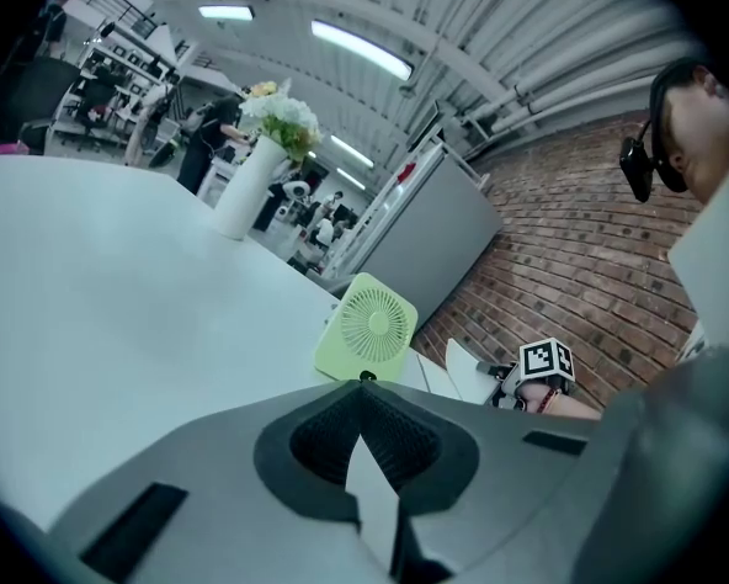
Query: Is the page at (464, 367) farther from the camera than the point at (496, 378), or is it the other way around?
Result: page at (464, 367)
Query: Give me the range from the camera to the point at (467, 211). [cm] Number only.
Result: 84.4
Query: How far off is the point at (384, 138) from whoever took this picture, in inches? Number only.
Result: 117.3
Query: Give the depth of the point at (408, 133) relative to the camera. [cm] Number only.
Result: 253.5
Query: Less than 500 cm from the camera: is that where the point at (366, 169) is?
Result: Yes
